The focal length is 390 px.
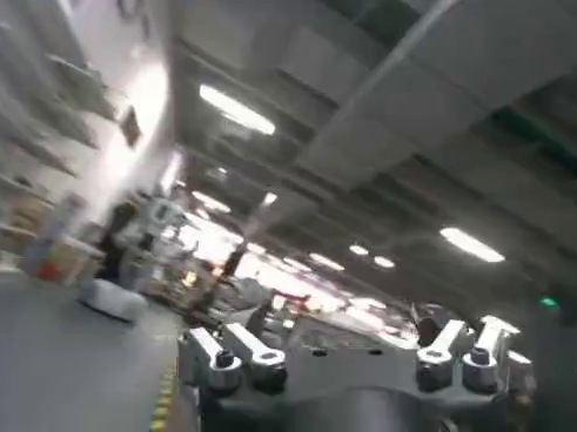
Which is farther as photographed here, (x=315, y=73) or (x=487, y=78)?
(x=315, y=73)

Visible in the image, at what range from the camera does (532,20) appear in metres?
2.54

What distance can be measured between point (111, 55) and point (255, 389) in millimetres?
4467

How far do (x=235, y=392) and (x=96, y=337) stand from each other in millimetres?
3444

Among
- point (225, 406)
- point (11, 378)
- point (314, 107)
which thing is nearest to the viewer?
point (225, 406)

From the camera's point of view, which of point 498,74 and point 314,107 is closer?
point 498,74

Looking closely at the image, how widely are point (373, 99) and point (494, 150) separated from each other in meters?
1.82

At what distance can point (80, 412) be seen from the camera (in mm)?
1690

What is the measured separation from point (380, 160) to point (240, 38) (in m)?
2.54

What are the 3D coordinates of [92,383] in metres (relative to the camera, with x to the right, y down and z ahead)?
(-1.023, 0.876, 2.100)

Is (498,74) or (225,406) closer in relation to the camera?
(225,406)

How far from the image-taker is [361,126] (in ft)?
16.62

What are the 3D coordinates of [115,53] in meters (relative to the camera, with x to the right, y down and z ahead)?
(-1.706, -1.613, 4.033)

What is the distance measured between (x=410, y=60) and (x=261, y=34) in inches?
88.45

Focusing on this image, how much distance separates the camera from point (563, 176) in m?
4.66

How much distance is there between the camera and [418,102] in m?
4.01

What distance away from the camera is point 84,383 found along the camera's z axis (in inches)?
80.79

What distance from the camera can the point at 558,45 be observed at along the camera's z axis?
2587mm

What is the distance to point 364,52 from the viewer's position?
15.072 feet

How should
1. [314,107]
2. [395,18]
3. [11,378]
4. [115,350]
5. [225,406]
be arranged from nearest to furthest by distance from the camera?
[225,406] < [11,378] < [115,350] < [395,18] < [314,107]

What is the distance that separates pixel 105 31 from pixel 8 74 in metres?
1.25

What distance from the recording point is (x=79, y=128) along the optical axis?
3.52 meters

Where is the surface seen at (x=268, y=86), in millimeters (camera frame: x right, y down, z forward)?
(-301, -2017, 6140)
